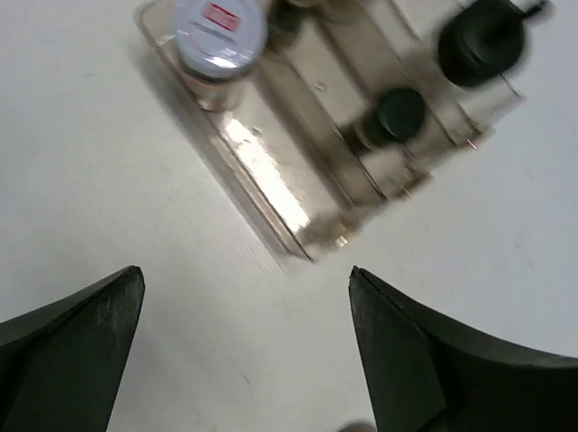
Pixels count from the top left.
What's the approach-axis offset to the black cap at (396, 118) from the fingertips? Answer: 147 millimetres or so.
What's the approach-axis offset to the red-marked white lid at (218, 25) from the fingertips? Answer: 182 millimetres or so.
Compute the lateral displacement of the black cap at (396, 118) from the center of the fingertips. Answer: Approximately 97 millimetres to the right.
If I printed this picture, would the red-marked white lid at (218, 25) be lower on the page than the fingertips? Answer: No.
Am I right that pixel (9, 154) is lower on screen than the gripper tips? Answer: No.
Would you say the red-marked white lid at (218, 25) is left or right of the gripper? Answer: left
